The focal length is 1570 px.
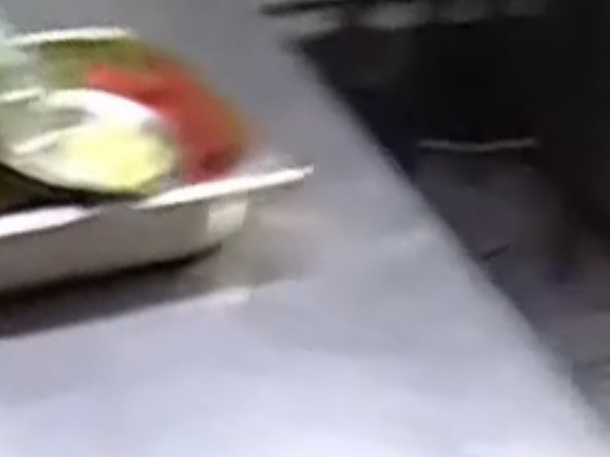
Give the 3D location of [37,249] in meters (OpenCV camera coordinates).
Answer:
(-0.153, 0.012, 0.895)

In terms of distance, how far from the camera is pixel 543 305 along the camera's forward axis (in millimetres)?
2346

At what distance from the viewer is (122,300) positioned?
952 mm

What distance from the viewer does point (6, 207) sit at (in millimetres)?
898

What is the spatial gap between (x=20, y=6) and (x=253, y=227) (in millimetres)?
562

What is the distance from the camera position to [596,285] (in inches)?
97.73

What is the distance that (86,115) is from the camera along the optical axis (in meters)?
1.013

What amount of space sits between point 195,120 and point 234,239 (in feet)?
0.416

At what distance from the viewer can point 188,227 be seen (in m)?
0.959

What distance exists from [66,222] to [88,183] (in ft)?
0.097

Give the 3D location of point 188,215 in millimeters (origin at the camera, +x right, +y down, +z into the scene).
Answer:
(-71, -8, 956)

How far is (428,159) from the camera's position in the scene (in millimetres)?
2409

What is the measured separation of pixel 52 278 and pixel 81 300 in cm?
3.4

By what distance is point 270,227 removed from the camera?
3.446 ft

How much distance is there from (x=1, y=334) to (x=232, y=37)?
654 mm

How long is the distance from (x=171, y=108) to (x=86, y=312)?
210 mm

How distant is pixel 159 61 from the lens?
3.684ft

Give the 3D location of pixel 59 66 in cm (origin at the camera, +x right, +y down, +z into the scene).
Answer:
(-17.4, -11.4, 110.3)
